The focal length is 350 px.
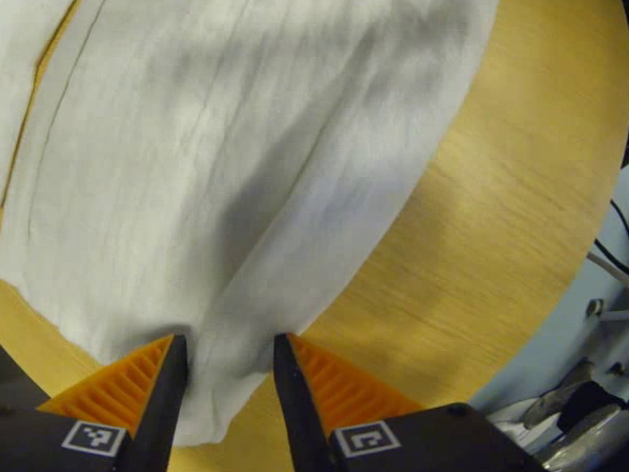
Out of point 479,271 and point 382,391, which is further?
point 479,271

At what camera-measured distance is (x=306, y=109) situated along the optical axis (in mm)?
135

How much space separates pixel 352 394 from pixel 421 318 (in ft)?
0.20

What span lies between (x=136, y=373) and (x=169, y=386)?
14 mm

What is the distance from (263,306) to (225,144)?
83 millimetres

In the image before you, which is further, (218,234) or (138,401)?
(218,234)

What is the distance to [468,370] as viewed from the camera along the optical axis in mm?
152

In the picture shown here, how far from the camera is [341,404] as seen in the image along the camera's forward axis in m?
0.10

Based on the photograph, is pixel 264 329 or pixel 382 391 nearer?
pixel 382 391

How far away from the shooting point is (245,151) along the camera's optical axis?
0.457 ft

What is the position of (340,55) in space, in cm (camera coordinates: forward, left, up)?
(12.9, -1.5, 8.6)

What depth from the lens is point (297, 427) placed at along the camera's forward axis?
0.09 metres

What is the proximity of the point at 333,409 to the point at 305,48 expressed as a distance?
156mm

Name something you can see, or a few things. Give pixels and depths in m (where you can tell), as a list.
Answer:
- pale trousers (234, 69)
- round wooden table (511, 164): 0.133 m

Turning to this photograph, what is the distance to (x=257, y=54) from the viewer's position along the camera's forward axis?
13.1 centimetres

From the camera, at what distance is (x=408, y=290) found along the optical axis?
0.15 metres

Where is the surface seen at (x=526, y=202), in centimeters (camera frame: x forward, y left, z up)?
(13.4, -9.8, 1.3)

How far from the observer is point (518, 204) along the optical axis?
0.444 ft
